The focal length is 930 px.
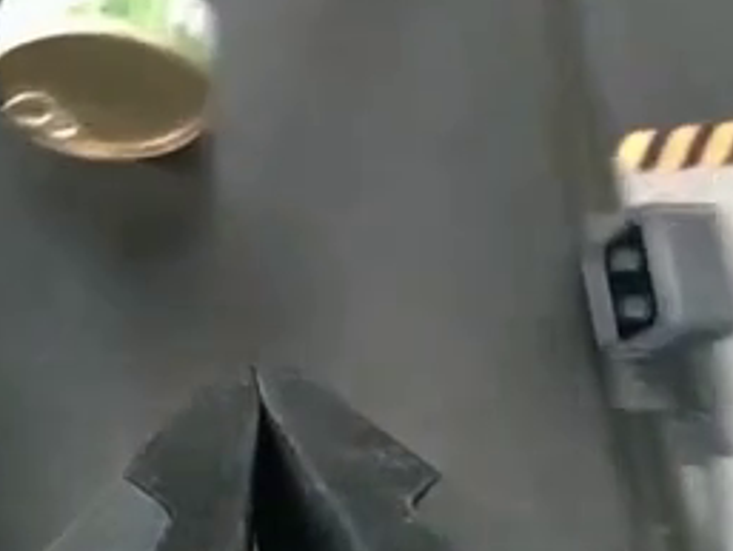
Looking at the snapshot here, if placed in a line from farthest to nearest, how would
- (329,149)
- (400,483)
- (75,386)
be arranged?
(329,149) > (75,386) > (400,483)

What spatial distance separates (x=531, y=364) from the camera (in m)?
0.38

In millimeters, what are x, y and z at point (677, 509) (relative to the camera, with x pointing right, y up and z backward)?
(106, -82, -354)

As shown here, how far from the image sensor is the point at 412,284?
0.38m

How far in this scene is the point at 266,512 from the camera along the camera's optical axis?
0.09 m

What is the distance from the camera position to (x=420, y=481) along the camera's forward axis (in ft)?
0.25

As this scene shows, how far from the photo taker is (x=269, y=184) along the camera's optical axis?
1.270 feet

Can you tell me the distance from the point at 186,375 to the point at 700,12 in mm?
1350

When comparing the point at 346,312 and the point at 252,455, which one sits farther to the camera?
the point at 346,312

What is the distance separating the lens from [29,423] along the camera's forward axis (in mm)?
336

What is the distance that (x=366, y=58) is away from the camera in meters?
0.41

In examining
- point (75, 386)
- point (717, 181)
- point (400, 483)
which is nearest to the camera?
point (400, 483)

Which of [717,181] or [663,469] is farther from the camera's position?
[717,181]

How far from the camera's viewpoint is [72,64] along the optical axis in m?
0.30

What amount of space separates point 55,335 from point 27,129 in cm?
8.2

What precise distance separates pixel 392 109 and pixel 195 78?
0.368ft

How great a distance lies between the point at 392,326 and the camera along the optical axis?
37.6cm

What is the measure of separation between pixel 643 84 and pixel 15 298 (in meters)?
1.24

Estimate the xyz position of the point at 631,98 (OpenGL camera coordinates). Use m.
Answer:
(0.371, 0.257, -1.427)

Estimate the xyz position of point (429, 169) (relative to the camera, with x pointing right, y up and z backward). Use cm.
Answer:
(2.4, 4.5, -40.2)

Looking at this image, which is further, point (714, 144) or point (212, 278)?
point (714, 144)

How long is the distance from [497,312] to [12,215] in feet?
0.66

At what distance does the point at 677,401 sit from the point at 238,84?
21.1 centimetres
